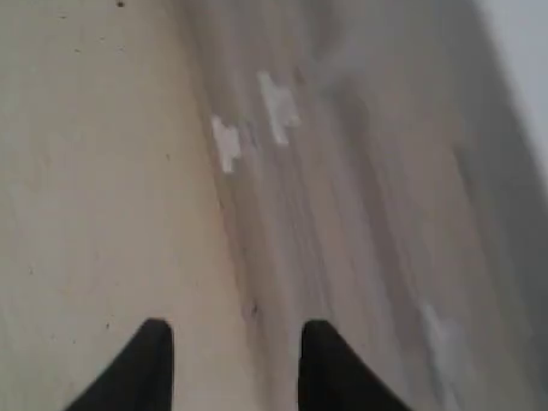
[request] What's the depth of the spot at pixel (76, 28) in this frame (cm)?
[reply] About 34.0 centimeters from the camera.
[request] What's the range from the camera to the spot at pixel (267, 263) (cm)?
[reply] Depth: 35.6 centimeters.
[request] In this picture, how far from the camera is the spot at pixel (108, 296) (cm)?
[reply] Somewhere near 32.2 centimeters.
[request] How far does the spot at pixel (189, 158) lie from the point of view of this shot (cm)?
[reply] Roughly 35.0 centimeters.
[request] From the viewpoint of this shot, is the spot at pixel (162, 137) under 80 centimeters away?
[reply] yep
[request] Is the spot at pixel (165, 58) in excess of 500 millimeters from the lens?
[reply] nope
